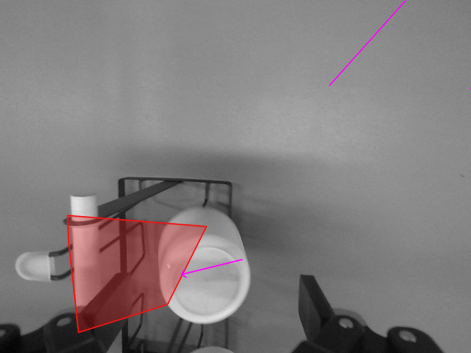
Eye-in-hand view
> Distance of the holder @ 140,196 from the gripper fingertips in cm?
10.7 cm
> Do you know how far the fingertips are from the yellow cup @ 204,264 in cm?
2.9 cm
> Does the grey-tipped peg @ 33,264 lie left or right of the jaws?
left
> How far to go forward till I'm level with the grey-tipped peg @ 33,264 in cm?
2.6 cm
